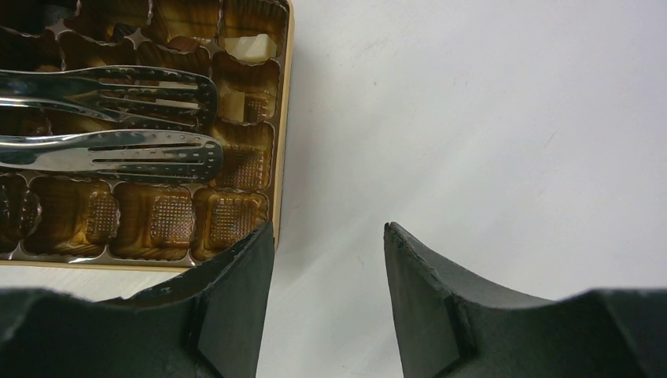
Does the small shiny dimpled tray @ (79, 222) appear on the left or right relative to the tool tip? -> left
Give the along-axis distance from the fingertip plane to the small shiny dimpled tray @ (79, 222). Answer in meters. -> 0.041 meters
